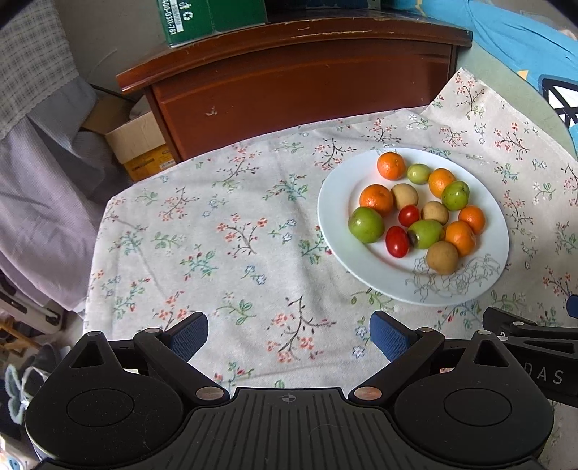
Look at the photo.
### Checking: how far is the surface at <245, 158> from my camera right now (millimeters)?
336 millimetres

### Estimate the true distance between the surface at <227, 318> and the surface at <134, 355>. I need it in millimeters.
141 millimetres

### ok so the surface at <134, 355> and the surface at <421, 42>, which one is further away from the camera in this shot
The surface at <421, 42>

### Measure the surface at <145, 85> to the surface at <421, 42>, straight line. I need it in millimeters.
363 millimetres

### Camera distance of the surface at <227, 318> (millimeters)?
218 millimetres

### Check if the surface at <251, 90> is closer to camera than the surface at <145, 85>. Write 1 for yes and 0 for no.
0

